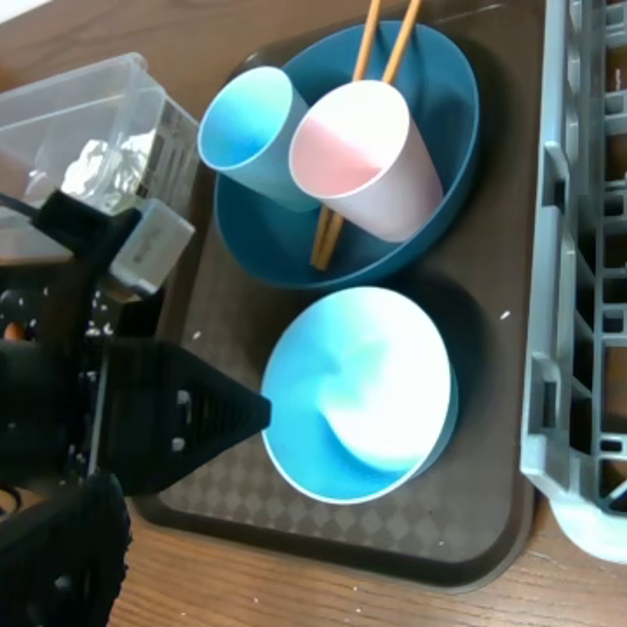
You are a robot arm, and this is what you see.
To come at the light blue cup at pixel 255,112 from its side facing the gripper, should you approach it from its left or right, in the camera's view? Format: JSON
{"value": "right"}
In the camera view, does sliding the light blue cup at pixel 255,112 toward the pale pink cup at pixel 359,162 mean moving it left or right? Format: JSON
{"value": "right"}
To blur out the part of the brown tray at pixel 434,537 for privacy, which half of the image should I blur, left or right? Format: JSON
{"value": "right"}
